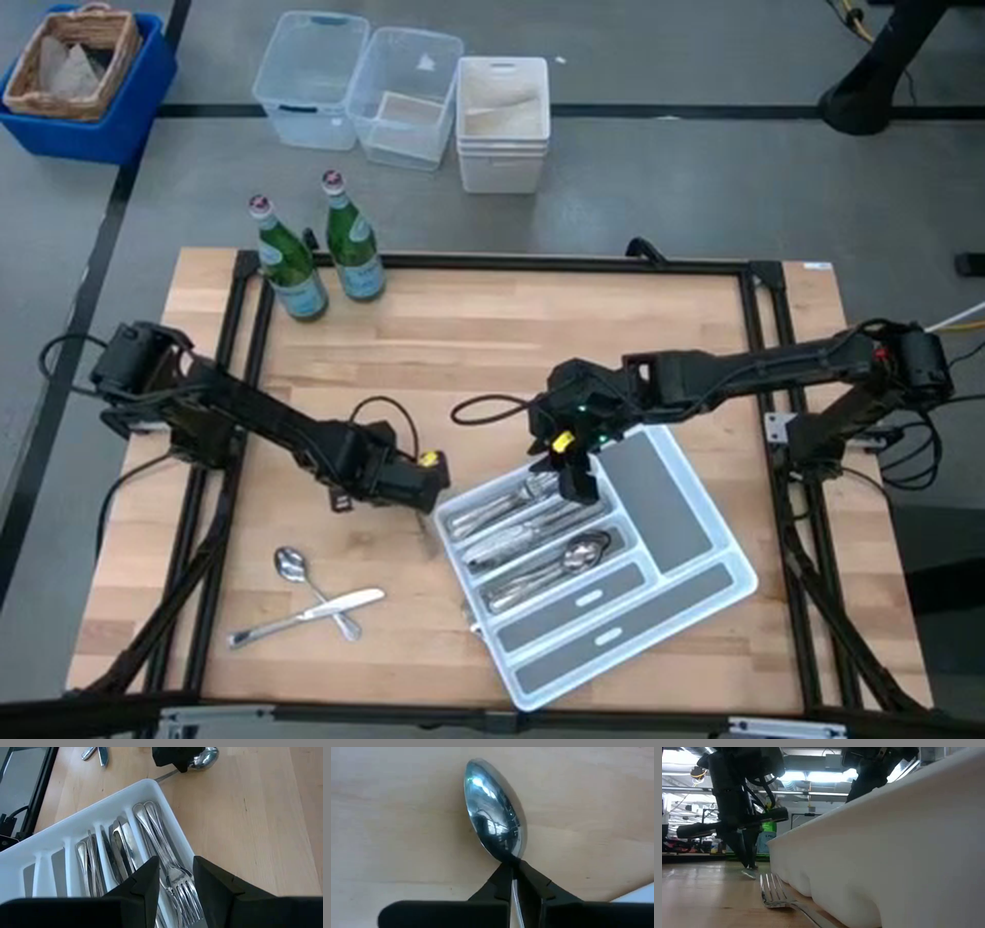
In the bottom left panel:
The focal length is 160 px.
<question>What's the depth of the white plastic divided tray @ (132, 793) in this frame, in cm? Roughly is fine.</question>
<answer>Approx. 26 centimetres.</answer>
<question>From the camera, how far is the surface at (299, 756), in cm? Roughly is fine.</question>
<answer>Approx. 26 centimetres.</answer>
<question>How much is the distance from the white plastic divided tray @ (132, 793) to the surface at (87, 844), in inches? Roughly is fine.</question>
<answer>Approx. 5 inches.</answer>
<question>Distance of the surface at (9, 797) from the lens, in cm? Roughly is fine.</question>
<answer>Approx. 37 centimetres.</answer>
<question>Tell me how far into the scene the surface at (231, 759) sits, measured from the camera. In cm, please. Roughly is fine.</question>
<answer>Approx. 28 centimetres.</answer>
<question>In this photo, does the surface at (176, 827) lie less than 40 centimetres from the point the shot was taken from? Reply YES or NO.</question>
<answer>YES.</answer>
